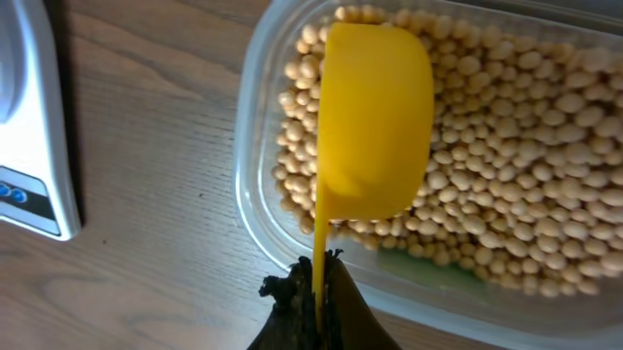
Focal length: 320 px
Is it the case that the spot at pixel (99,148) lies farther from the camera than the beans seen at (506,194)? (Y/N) Y
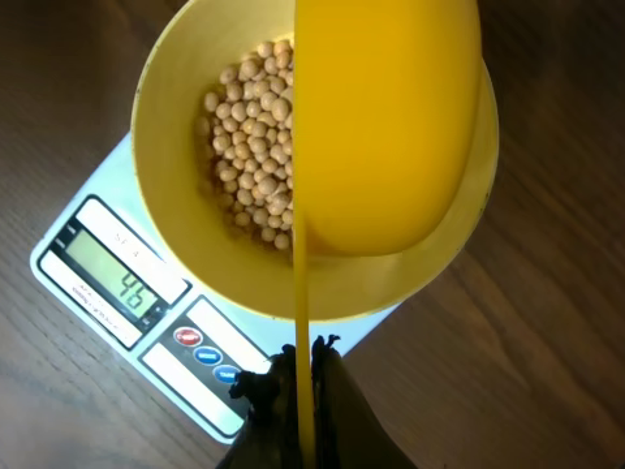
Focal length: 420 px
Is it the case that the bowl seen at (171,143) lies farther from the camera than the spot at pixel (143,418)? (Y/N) N
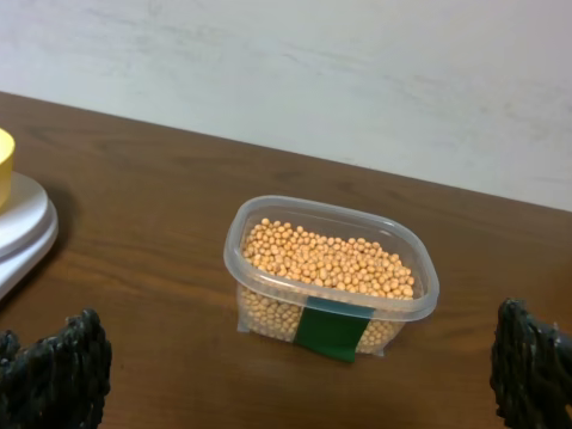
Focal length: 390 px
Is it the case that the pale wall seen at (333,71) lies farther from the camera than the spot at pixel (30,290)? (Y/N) Y
